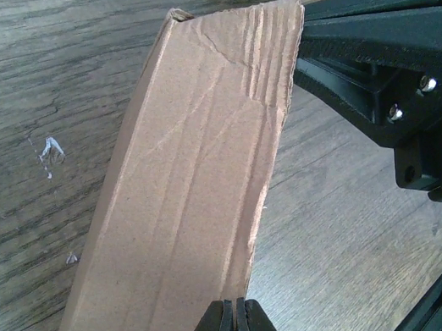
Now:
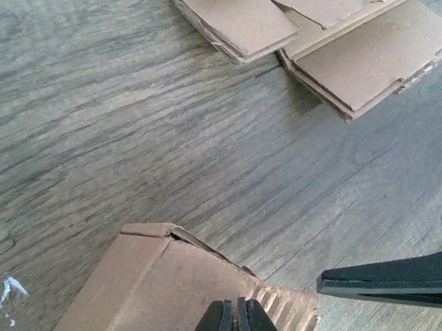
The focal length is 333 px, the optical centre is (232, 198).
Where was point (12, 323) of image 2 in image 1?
[49, 176]
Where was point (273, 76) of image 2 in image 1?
hidden
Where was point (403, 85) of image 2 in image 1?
hidden
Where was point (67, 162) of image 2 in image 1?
[104, 54]
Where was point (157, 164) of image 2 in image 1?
hidden
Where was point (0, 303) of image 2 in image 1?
[41, 156]
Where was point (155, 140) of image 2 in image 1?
hidden
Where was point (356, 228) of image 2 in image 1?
[349, 164]
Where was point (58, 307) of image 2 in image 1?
[88, 171]
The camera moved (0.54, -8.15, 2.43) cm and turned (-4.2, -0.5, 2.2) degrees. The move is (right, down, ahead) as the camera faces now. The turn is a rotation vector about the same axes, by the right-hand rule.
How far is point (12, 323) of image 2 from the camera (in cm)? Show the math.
Match in image 1: (49, 176)
Lens distortion: small
Without the rotation = (49, 176) rotated by (4.2, 0.5, -2.2) degrees = (50, 159)
Disparity in y = 159 - 323 = -164 px
Pixels from centre = 159 - 198 = -39 px
Depth = (focal length × move down - pixels from centre × move ahead) / disparity = (333 × (-8.15) - (-39) × 2.43) / (-164) = (-2713.95 - (-94.77)) / (-164) = -2619.18 / (-164) = 16.0 cm
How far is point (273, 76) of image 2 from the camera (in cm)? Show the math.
Match in image 1: hidden, so can't triangulate
Depth by eye ≈ 24.0 cm
